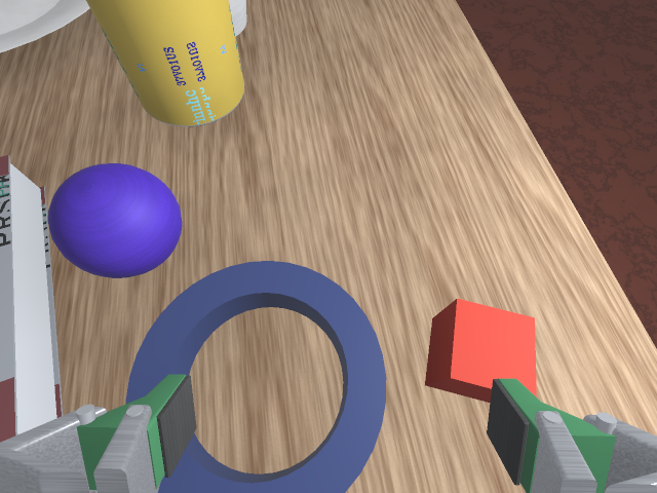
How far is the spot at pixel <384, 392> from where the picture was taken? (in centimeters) 14.9 cm.
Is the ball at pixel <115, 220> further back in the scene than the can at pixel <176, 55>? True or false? False.
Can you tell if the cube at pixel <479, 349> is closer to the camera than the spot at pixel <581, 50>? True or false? True.
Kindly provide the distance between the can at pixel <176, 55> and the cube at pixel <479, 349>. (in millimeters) 215 mm.
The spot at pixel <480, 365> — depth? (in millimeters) 145 mm.
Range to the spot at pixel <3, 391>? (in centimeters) 13.7 cm.
